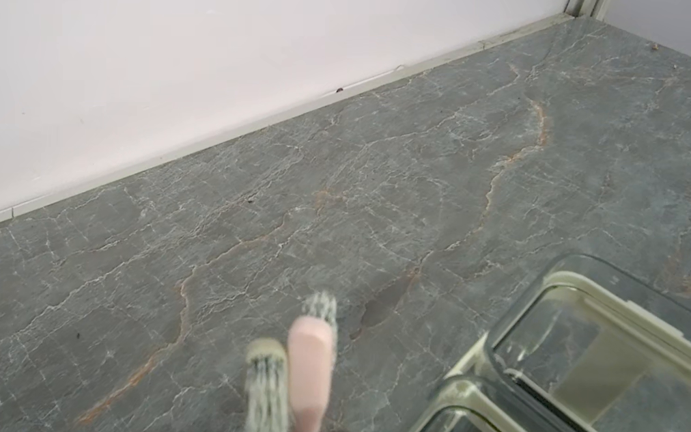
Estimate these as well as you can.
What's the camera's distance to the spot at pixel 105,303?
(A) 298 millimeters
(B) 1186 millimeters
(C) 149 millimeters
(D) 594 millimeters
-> (A) 298 millimeters
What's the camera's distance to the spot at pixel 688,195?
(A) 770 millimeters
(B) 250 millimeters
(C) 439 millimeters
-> (C) 439 millimeters
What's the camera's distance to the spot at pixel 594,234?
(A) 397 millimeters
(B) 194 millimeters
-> (A) 397 millimeters
